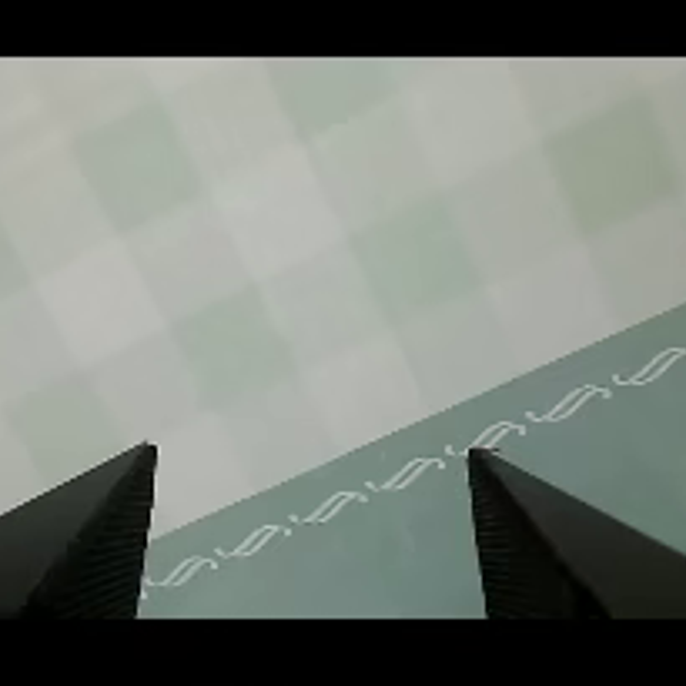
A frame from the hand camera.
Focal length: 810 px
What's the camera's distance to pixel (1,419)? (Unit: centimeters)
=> 32.3 cm.
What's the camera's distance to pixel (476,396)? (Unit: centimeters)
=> 31.6 cm.
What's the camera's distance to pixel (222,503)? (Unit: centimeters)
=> 32.9 cm.
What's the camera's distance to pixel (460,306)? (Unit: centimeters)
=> 30.7 cm.
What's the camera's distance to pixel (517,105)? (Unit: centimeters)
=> 28.9 cm.
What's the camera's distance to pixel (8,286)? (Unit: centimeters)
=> 31.0 cm.
